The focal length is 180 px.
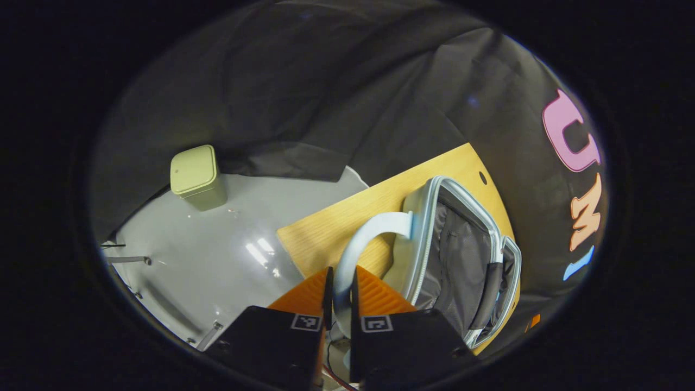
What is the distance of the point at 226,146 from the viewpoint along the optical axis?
1.676 ft

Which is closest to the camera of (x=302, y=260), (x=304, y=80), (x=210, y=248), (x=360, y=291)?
(x=360, y=291)

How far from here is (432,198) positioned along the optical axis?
0.16 meters

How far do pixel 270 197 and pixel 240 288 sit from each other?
0.52 meters

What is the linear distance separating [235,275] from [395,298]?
0.78 m

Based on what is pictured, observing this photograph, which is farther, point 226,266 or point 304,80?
point 226,266

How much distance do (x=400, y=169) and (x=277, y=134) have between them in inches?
25.25

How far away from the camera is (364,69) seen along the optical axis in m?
0.43

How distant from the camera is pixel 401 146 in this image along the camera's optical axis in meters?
0.81

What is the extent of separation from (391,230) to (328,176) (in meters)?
0.83

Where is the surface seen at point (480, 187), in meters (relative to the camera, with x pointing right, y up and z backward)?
(0.404, 0.034, -0.417)

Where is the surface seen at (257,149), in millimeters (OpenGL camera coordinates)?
(-370, 226, -622)

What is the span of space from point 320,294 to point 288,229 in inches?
3.14

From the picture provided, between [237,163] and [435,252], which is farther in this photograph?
[237,163]

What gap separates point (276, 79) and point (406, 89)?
0.53 m

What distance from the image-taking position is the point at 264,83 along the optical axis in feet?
1.10

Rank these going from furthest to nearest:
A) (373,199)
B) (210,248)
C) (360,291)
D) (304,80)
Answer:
(210,248) > (304,80) > (373,199) > (360,291)

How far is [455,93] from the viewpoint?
0.47 meters

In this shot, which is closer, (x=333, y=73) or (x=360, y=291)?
(x=360, y=291)

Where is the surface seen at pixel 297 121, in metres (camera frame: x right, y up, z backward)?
(-0.184, 0.320, -0.568)

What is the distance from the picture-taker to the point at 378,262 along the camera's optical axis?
0.18 meters

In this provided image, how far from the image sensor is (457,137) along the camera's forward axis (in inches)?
23.22

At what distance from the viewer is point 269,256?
68.7 cm
